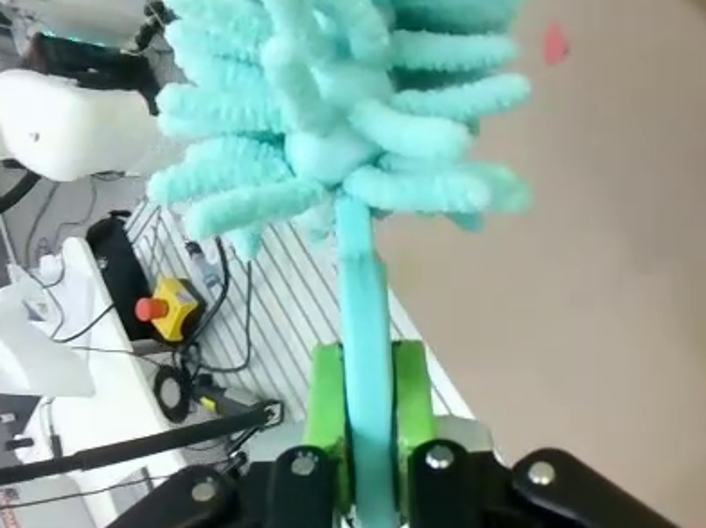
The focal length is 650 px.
Of the duster at x=336, y=6 and the point at x=20, y=367, which sits deeper in the scene?
point at x=20, y=367
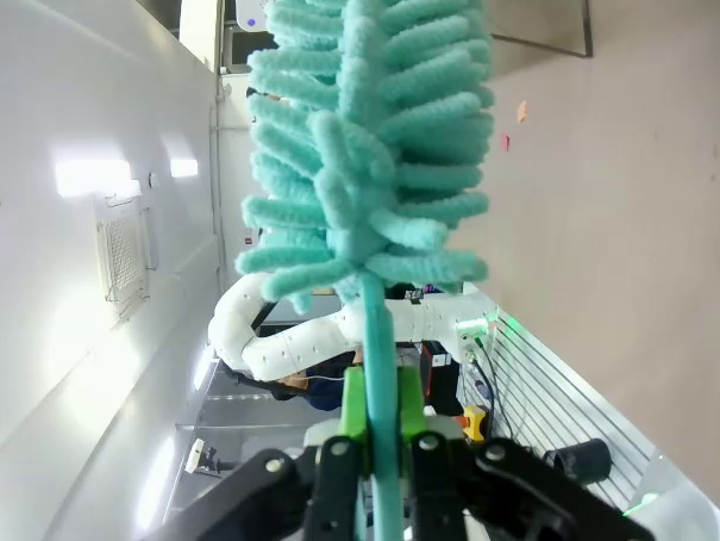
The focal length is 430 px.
Of the point at x=131, y=324 and the point at x=27, y=355, which sits deeper in the scene?
point at x=131, y=324
